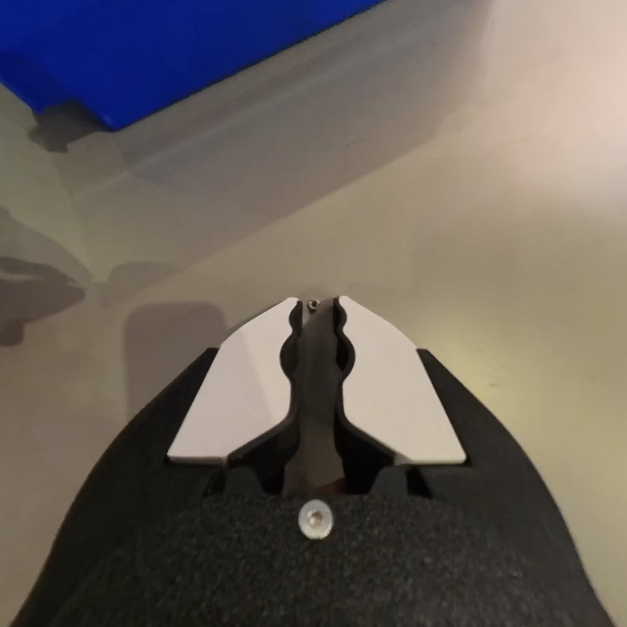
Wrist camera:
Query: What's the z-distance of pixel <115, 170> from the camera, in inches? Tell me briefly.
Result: Pixel <115, 170> appears at a camera distance of 6.5 inches.
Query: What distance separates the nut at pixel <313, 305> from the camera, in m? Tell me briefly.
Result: The distance between the lens and the nut at pixel <313, 305> is 0.147 metres.
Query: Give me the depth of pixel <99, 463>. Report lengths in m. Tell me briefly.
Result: The camera is separated from pixel <99, 463> by 0.061 metres.
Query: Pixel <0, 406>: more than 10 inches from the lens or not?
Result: no
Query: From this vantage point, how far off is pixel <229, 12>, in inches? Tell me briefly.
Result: Seen from the camera, pixel <229, 12> lies at a depth of 5.5 inches.
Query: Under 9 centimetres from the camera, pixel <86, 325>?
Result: no
